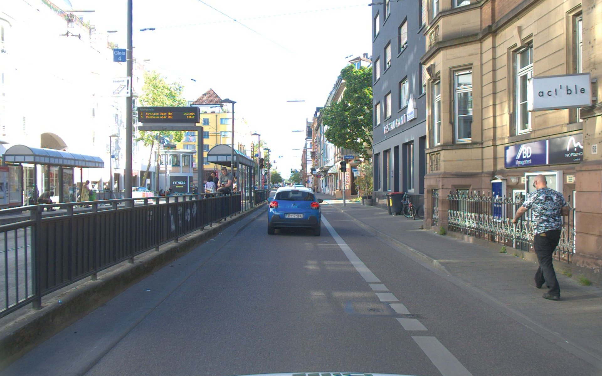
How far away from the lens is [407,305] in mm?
6954

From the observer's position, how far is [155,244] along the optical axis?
8.96m

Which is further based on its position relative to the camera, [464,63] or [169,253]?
[464,63]

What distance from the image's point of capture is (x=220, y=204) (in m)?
16.4

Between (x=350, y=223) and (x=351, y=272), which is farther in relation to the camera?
(x=350, y=223)

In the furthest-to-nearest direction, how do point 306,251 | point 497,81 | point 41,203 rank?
1. point 41,203
2. point 497,81
3. point 306,251

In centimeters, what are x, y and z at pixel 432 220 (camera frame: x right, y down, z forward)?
(424, 113, 1697)

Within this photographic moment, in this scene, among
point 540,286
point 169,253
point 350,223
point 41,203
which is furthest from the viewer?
point 41,203

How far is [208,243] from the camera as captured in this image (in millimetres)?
12523

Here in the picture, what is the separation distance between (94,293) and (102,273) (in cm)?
55

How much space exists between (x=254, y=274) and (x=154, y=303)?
247cm

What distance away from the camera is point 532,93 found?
8.03 metres

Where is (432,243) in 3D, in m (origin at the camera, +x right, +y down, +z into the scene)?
(3.25, 1.43, 13.02)

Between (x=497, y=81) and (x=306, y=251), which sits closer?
(x=306, y=251)

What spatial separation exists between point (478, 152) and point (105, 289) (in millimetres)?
11508

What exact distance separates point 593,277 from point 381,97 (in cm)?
2429

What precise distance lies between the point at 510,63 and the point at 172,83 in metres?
51.4

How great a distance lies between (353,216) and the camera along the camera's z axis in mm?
23913

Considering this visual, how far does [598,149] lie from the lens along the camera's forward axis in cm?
799

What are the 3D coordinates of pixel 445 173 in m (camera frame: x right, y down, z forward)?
(4.22, -0.35, 15.36)

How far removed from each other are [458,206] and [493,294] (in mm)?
7756

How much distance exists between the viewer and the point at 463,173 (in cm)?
1495

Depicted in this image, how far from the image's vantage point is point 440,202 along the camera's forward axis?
15470 millimetres
